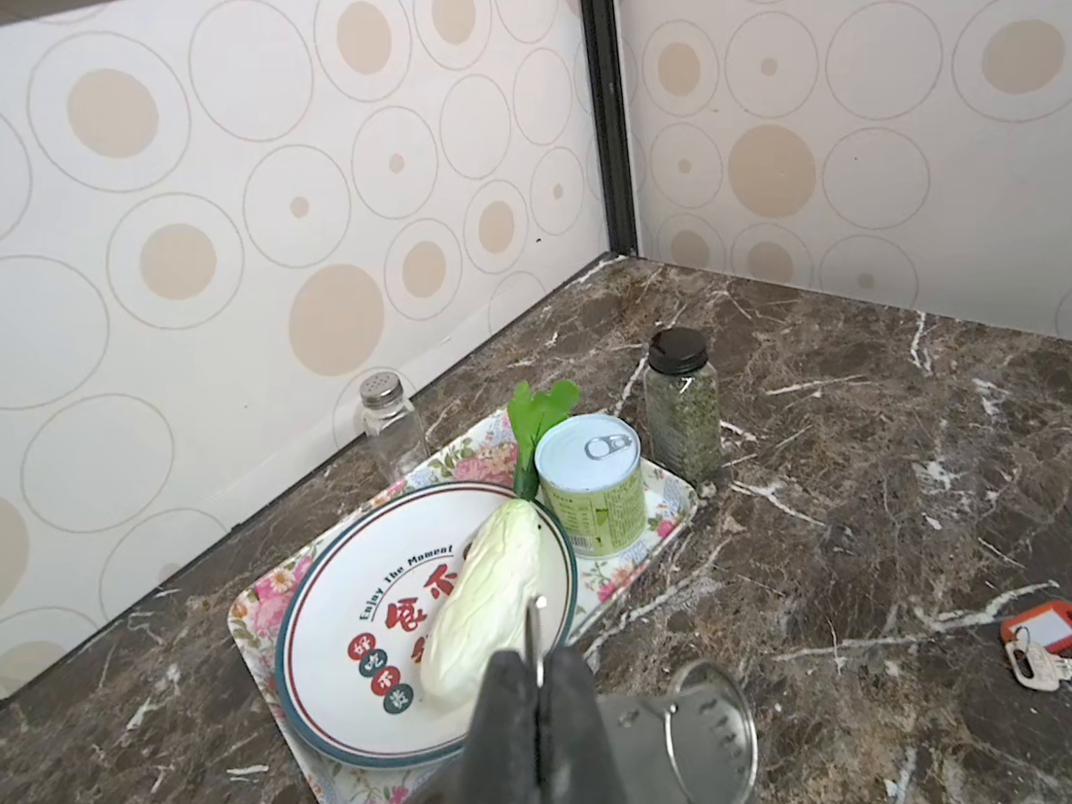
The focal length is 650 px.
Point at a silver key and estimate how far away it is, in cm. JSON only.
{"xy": [1040, 669], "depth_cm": 34.4}
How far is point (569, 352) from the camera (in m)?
0.69
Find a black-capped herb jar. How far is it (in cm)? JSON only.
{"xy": [677, 381], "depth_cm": 46.8}
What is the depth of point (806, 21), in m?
0.66
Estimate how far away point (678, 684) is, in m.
0.37
